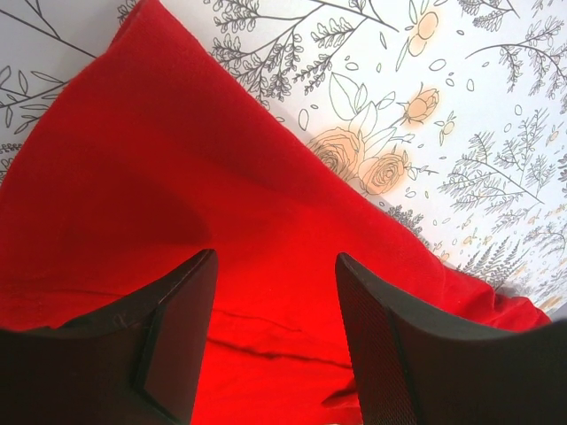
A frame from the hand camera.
The side-to-side move that centers the gripper on the red cloth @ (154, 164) is 4.1 cm to the left.
Looking through the camera, the red cloth is about 12.1 cm away.
